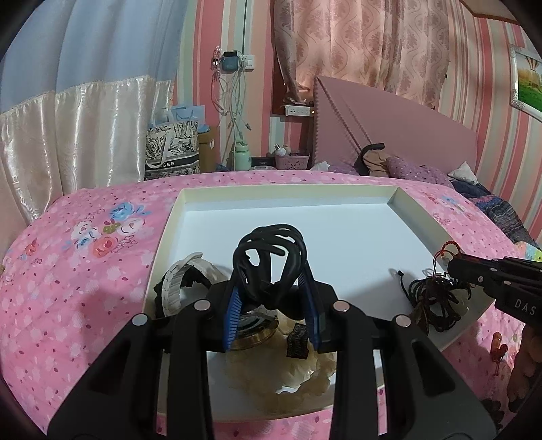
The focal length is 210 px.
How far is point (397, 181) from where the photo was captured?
1.260 ft

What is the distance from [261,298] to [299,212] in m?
0.18

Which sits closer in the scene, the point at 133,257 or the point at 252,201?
the point at 133,257

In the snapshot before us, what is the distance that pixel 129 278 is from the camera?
163 millimetres

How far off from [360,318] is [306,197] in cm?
21.9

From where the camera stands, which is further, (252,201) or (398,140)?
(398,140)

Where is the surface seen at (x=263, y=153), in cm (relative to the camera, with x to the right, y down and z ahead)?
(-4.4, -37.0, 120.7)

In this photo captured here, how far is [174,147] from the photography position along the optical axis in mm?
694

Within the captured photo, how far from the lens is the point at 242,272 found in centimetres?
10.4

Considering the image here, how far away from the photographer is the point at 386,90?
3.481 ft

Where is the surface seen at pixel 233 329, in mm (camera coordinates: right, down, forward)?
(-16, 48, 79)

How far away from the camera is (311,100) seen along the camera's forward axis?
1.05 metres

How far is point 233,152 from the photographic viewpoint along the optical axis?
1.13 metres

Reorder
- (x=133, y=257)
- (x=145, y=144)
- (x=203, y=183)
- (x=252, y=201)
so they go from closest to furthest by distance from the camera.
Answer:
(x=133, y=257), (x=252, y=201), (x=203, y=183), (x=145, y=144)

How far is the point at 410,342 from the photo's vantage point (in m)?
0.05

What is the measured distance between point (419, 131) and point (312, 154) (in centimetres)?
88.6

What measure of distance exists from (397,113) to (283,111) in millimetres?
773

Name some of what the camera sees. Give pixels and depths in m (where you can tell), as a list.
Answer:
- white tray [339,216]: 0.268 m
- cream scrunchie [271,379]: 0.105 m
- gold watch [254,332]: 0.120 m
- headboard [390,135]: 1.126 m
- white watch band [176,281]
